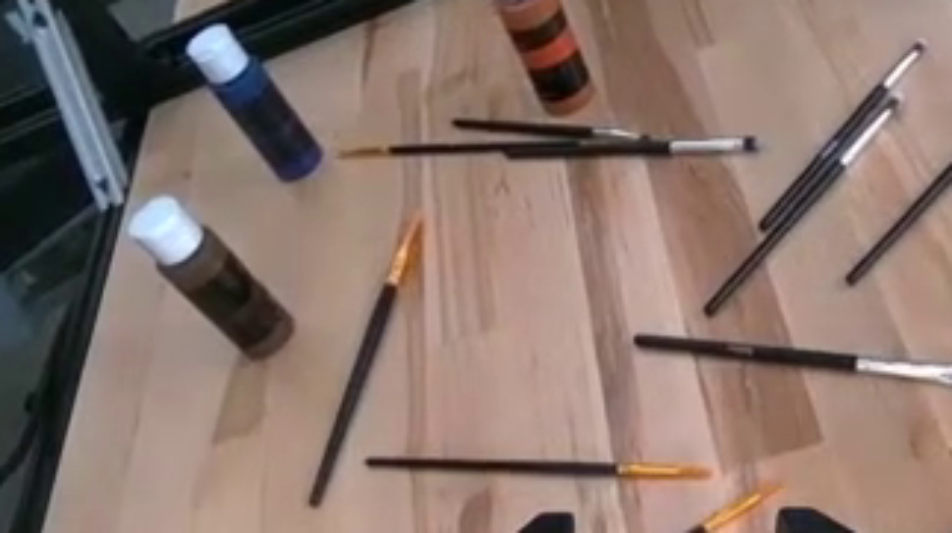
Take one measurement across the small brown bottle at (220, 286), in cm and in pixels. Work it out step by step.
True span ≈ 10.0 cm
Edge pixels: (142, 208), (280, 346)
Span in the image = √((280 − 142)² + (346 − 208)²) = 195 px
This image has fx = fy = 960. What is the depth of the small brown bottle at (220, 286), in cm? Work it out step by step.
Distance = focal length × true span / span in the image = 960 × 10.0 / 195 = 49.2 cm
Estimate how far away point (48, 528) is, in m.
0.503
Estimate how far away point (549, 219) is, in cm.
51.5
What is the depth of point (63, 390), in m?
0.567
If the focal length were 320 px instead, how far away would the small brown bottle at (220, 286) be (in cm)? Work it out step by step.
Distance = focal length × true span / span in the image = 320 × 10.0 / 195 = 16.4 cm
